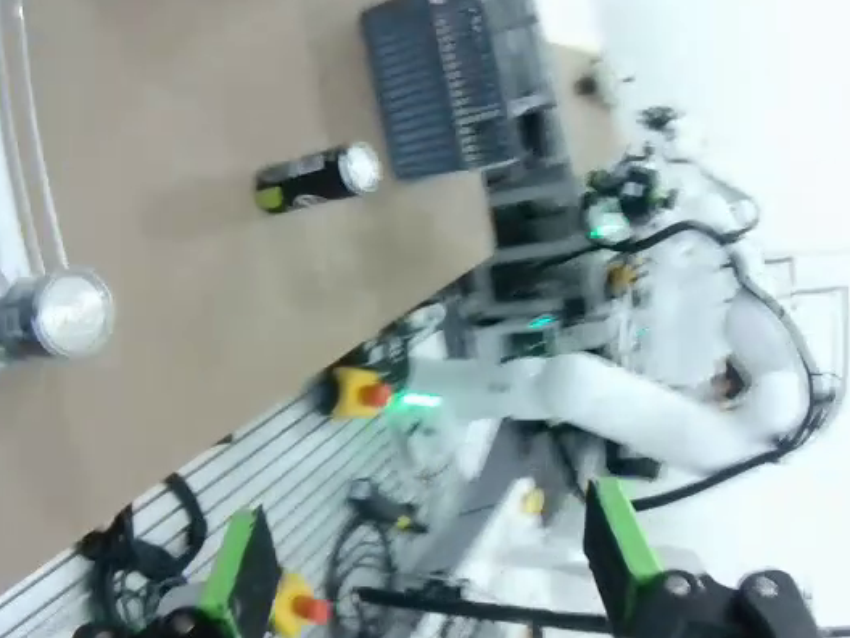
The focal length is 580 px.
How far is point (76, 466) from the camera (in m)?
0.439
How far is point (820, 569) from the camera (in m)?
2.272
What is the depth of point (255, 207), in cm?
63.7
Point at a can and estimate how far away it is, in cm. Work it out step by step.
Location: (342, 171)
Edges: (312, 155), (323, 202)
Size in pixels = √((323 - 312)² + (202 - 155)²) = 48 px
True size ≈ 5.2 cm
Distance from the camera = focal length · true size / size in pixels = 580 · 5.2 / 48 = 62.8 cm
